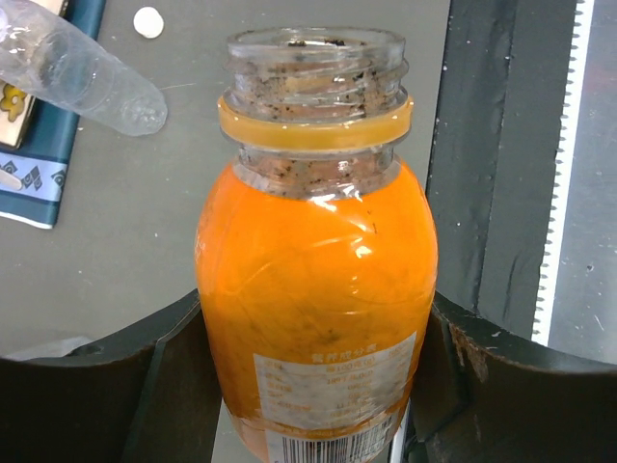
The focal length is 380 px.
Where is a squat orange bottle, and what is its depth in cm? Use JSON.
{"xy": [315, 243], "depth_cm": 7.1}
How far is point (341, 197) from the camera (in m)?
0.071
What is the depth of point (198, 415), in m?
0.100
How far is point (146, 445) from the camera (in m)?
0.071
